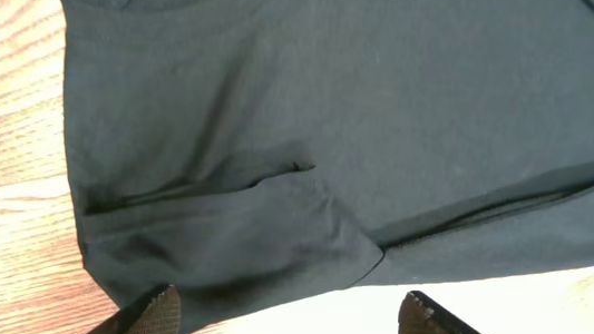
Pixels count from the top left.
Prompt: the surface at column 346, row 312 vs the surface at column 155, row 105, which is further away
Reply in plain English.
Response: Seen from the camera, of the surface at column 346, row 312 and the surface at column 155, row 105 the further one is the surface at column 346, row 312.

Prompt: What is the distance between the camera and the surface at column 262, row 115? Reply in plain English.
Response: From the lens, the surface at column 262, row 115 is about 9.4 inches away.

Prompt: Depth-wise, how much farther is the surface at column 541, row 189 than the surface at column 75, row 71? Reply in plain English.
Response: The depth offset of the surface at column 541, row 189 relative to the surface at column 75, row 71 is 2.6 inches.

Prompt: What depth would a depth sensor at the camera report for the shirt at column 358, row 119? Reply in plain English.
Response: From the viewpoint of this photo, the shirt at column 358, row 119 is 9.8 inches away.

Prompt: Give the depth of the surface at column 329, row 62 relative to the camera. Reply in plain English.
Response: Looking through the camera, the surface at column 329, row 62 is about 9.5 inches away.

